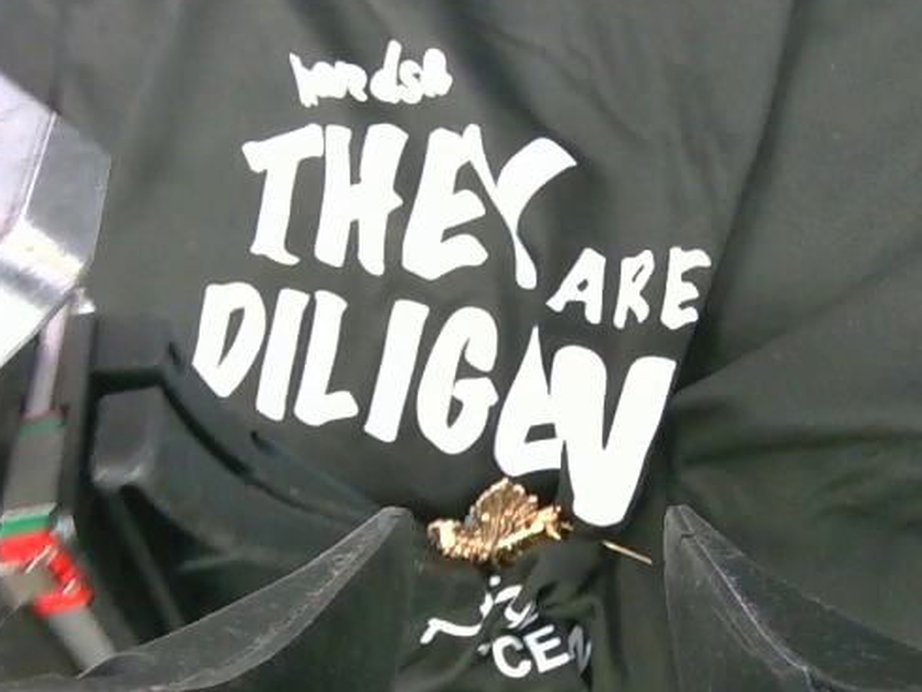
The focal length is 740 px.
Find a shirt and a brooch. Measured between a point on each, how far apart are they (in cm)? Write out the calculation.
Shirt: at (862, 256), depth ≈ 18.1 cm
Brooch: at (499, 521), depth ≈ 20.7 cm
Difference across the image ≈ 11.5 cm
Depth difference = 20.7 - 18.1 = 2.6 cm
Distance = sqrt(difference across the image^2 + depth difference^2) = sqrt(11.5^2 + 2.6^2) = 11.8 cm
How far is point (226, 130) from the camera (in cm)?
26.7
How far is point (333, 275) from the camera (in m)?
0.25
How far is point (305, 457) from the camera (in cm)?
26.2
